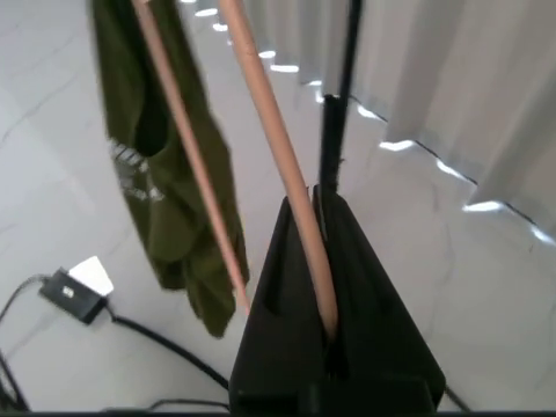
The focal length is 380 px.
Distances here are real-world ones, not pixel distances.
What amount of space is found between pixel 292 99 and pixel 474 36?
840mm

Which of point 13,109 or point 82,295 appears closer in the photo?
point 82,295

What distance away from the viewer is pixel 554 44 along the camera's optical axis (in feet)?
3.06

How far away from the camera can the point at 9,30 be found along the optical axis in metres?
2.11

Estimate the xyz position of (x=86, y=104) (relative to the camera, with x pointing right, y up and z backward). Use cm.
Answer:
(-89.4, 48.3, -173.2)

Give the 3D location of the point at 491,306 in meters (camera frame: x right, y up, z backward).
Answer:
(0.670, -0.307, -1.160)

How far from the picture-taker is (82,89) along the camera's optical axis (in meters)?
1.79

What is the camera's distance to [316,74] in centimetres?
174.8

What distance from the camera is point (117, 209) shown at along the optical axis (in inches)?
55.49

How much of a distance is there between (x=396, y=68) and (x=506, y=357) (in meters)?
1.03

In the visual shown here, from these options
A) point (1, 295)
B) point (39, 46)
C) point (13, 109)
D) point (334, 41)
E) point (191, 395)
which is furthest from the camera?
point (39, 46)

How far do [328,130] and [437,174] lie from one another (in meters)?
0.96

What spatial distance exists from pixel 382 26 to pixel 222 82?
32.77 inches

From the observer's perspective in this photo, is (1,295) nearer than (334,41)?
Yes

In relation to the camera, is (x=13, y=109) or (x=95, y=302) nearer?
(x=95, y=302)

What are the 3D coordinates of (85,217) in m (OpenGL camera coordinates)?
(-0.720, -0.032, -1.390)

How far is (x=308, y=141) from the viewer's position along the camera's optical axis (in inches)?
63.21

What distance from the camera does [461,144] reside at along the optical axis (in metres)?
1.36

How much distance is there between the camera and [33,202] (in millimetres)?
1436

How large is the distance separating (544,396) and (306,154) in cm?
111.4

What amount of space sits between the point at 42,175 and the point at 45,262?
41.4 centimetres

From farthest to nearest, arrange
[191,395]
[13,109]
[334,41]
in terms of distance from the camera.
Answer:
[13,109], [334,41], [191,395]

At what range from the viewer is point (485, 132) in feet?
4.09
